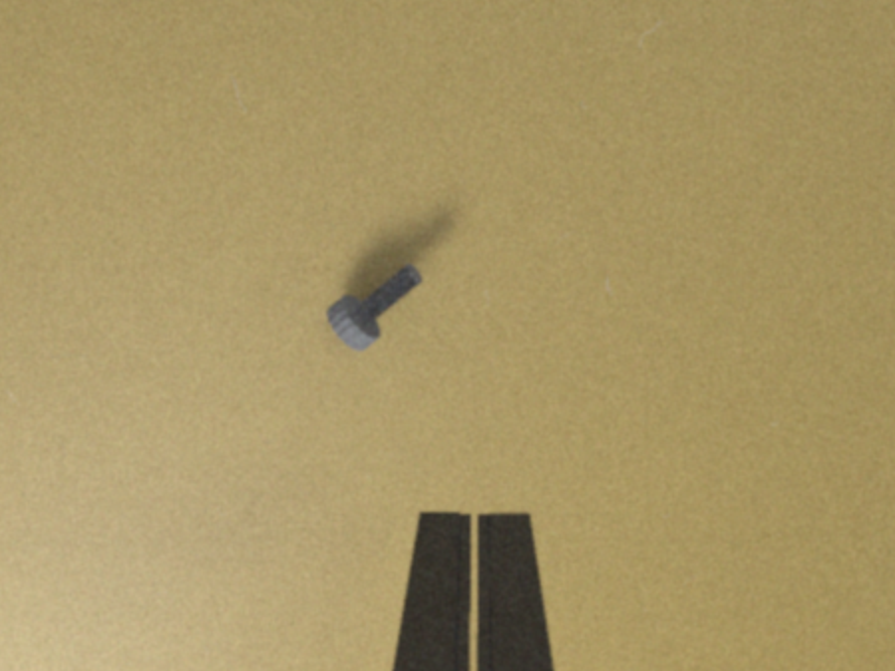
- Figure out whether the bolt lies left or right of the hand. Answer in a sentence.
- In the photo, the bolt is found to the left of the gripper.
- Work out how far the bolt is from the camera's viewpoint. Answer in a sentence.
- The bolt has a depth from the camera of 20.8 centimetres.
- How far across, left or right, is pixel (152,38) from the jaws? Answer in a sentence.
- For the fingers to line up with pixel (152,38), the hand should shift 7.3 centimetres to the left.
